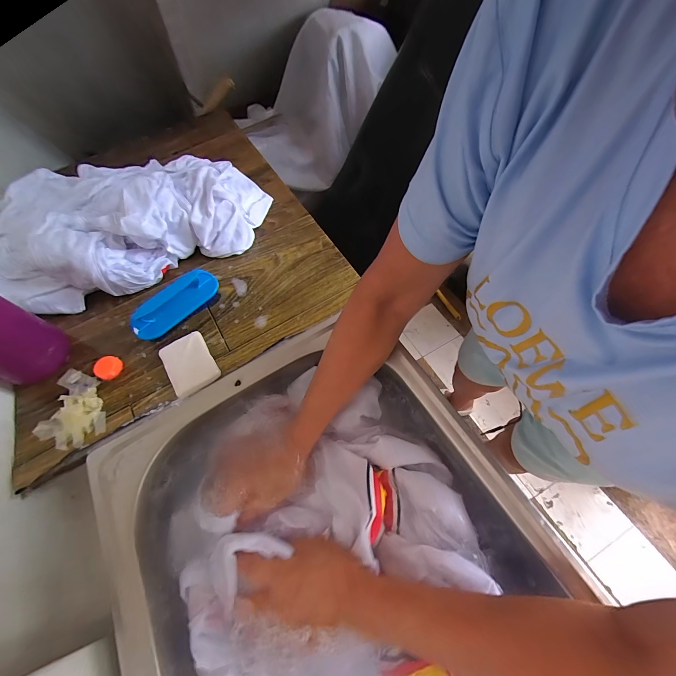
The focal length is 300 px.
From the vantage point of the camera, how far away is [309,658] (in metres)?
0.281

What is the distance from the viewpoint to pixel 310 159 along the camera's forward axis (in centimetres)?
103.8

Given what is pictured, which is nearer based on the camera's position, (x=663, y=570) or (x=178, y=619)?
(x=178, y=619)

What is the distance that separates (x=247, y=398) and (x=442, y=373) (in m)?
0.983

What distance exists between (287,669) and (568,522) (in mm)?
1086

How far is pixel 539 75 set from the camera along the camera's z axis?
14.5 cm

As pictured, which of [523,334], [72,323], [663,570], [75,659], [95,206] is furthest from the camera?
[663,570]

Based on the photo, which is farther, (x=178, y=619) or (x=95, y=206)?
(x=95, y=206)

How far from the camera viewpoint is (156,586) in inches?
12.52

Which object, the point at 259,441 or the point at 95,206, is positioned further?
the point at 95,206

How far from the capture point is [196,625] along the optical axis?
301mm

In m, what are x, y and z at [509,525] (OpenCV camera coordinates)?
(0.178, 0.194, 0.315)

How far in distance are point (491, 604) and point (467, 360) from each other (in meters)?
0.473

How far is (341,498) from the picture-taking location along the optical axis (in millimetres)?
349

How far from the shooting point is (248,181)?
0.539m

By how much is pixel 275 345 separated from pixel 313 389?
0.089 m

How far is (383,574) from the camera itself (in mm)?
317

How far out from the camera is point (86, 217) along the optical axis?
1.515 feet

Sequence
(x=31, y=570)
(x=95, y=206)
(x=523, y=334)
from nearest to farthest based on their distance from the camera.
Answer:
(x=523, y=334) < (x=31, y=570) < (x=95, y=206)

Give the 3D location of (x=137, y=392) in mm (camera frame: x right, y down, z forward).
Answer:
(-263, 71, 400)

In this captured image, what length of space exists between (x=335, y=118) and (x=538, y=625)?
1.250 meters

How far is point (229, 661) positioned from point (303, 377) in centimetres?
29.2

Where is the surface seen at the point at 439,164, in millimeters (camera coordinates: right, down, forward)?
(69, -118, 206)
